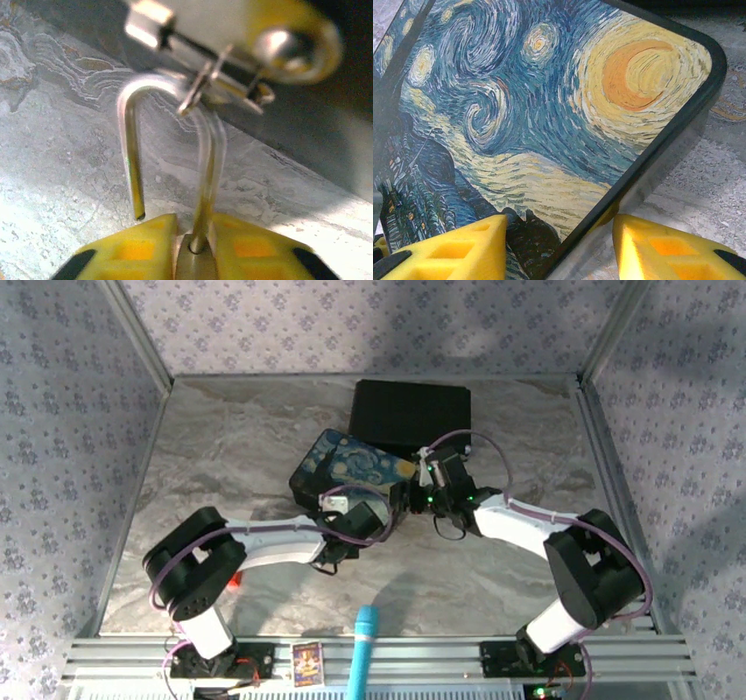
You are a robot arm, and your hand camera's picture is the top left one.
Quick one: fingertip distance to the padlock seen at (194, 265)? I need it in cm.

1.5

